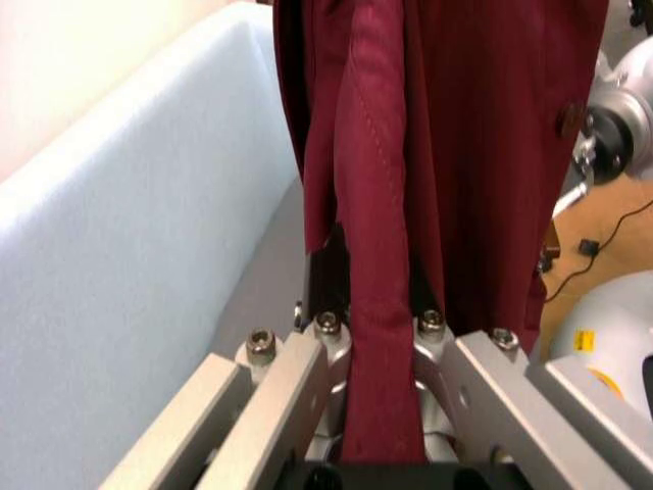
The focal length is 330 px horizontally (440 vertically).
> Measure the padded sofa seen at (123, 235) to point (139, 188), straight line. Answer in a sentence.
They're about 0.068 m apart.
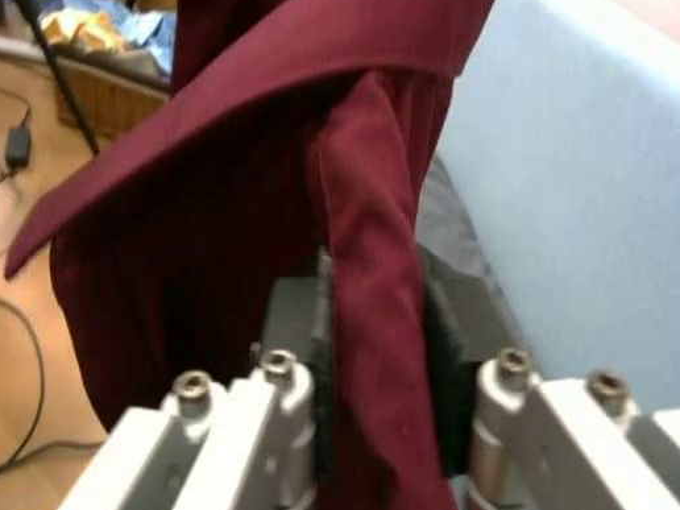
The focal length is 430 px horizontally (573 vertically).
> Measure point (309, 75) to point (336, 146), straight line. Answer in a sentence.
They're about 0.020 m apart.
